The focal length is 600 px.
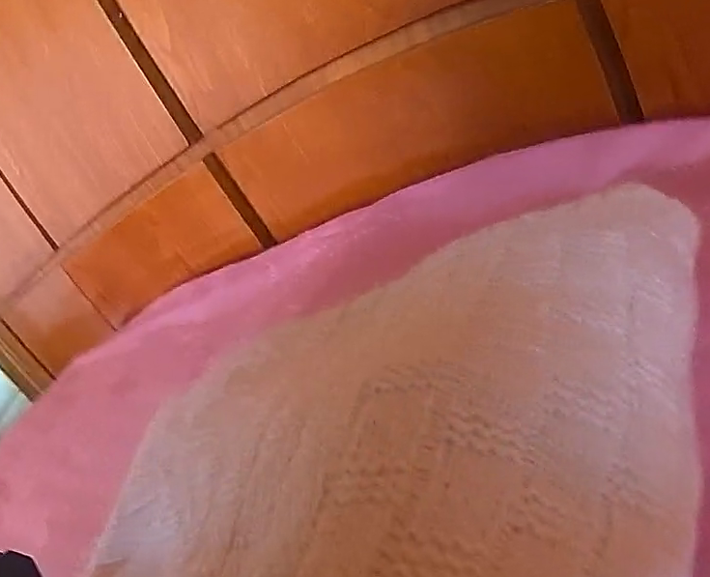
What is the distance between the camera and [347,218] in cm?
51.1

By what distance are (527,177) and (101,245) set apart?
0.53 metres

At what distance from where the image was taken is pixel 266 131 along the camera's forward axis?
20.54 inches

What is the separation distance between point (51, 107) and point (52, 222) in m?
0.18

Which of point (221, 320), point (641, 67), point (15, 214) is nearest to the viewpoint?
point (641, 67)

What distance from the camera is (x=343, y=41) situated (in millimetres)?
441

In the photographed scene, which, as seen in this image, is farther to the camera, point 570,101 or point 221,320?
point 221,320

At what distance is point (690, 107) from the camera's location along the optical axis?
13.60 inches

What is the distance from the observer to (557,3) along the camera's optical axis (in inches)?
13.90

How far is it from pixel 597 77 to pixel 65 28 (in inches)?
19.41

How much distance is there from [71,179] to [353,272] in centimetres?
42.1

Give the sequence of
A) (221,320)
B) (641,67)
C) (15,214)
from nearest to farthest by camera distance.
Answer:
1. (641,67)
2. (221,320)
3. (15,214)

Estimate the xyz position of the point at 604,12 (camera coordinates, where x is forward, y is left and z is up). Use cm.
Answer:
(34.1, -14.5, 19.1)

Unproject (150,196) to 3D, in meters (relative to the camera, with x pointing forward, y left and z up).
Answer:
(0.624, 0.224, 0.108)

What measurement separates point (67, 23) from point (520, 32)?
17.01 inches

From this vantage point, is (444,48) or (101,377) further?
(101,377)

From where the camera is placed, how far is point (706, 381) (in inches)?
7.07

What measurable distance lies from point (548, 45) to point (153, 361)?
17.22 inches

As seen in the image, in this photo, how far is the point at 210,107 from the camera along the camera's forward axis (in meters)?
0.53

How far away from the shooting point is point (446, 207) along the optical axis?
422 millimetres

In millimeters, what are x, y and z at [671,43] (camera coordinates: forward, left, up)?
(328, -188, 173)

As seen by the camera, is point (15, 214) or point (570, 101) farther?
point (15, 214)

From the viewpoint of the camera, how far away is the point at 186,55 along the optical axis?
49.8 centimetres
